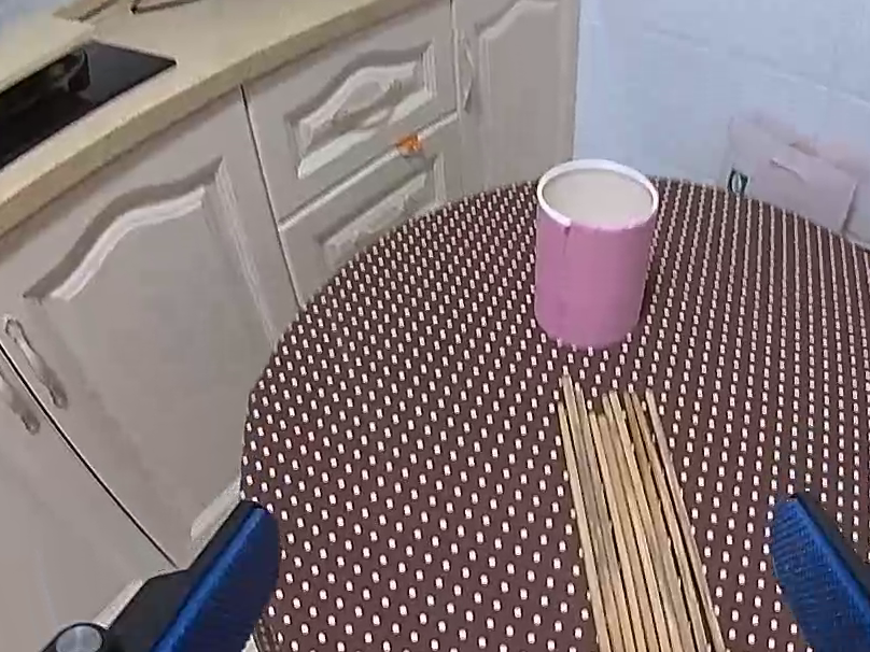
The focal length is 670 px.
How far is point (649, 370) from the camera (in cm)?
47.4
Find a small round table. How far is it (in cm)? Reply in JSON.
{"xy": [415, 520], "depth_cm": 38.9}
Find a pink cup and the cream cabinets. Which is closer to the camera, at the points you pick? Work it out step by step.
Pink cup: pixel (592, 267), depth: about 42.4 cm
Cream cabinets: pixel (16, 348), depth: about 56.7 cm
Depths: 42.4 < 56.7
Answer: pink cup
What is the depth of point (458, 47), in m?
1.016
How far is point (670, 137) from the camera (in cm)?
134.2
